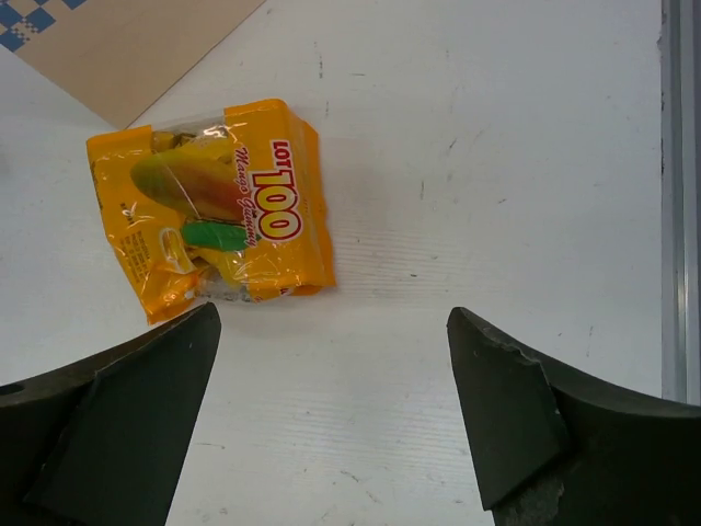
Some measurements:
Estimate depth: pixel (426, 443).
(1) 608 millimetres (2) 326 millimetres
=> (2) 326 millimetres
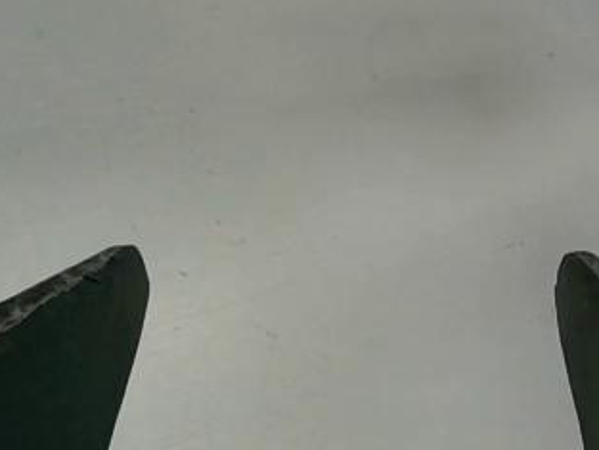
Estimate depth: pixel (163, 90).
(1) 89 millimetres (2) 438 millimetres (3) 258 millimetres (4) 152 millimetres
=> (2) 438 millimetres
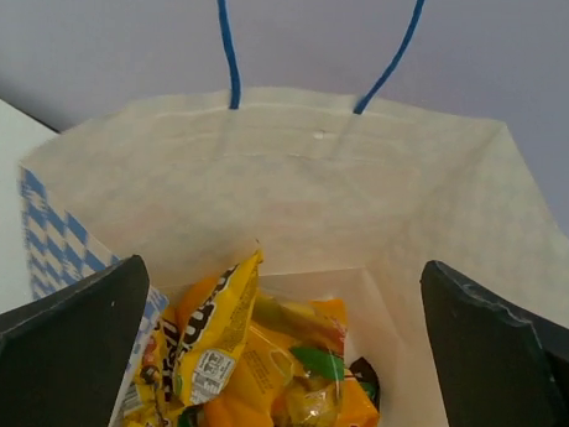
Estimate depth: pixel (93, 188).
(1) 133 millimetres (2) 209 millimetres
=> (2) 209 millimetres
